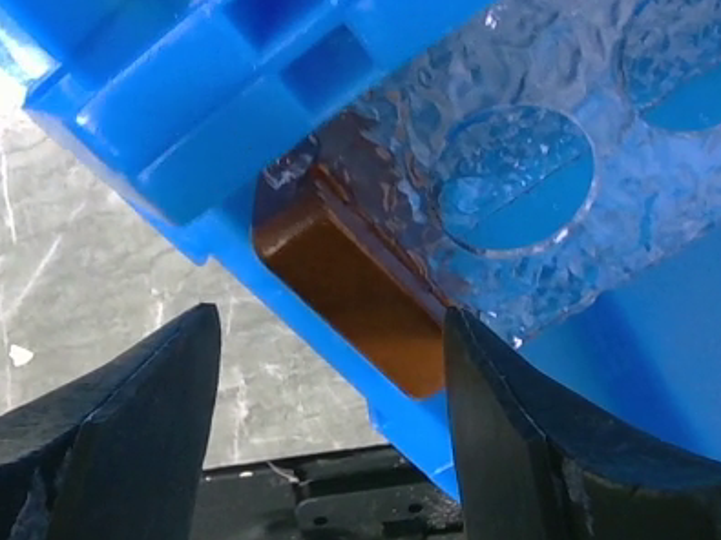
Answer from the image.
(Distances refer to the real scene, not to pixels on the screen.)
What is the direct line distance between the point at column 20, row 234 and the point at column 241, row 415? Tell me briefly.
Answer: approx 10.7 cm
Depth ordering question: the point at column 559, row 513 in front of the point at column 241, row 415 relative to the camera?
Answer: yes
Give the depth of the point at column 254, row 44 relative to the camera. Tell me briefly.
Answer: 8.8 cm.
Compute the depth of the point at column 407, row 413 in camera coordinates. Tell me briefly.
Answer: Close to 20.6 cm.
